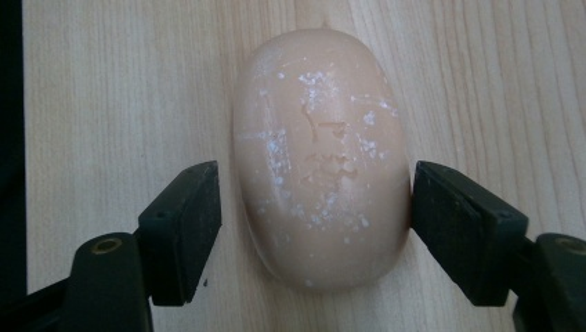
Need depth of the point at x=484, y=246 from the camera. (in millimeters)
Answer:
around 65 millimeters
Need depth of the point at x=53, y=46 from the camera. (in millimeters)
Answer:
around 125 millimeters
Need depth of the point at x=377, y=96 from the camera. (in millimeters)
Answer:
around 84 millimeters
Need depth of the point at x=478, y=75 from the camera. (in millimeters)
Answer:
around 121 millimeters
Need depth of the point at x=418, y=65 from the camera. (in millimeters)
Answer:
around 122 millimeters
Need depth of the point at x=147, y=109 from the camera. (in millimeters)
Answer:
around 121 millimeters
